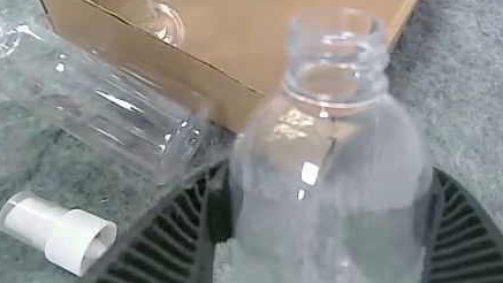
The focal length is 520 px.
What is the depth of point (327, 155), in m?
0.11
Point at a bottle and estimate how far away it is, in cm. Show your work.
Position in the image: (330, 182)
Edge pixels: (230, 186), (428, 186)
Span in pixels = 428 - 230 = 198 px
Real span ~ 4.6 cm
Depth = focal length * real span / span in pixels = 520 * 4.6 / 198 = 12.1 cm
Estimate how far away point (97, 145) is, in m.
0.24
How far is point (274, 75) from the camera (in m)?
0.27
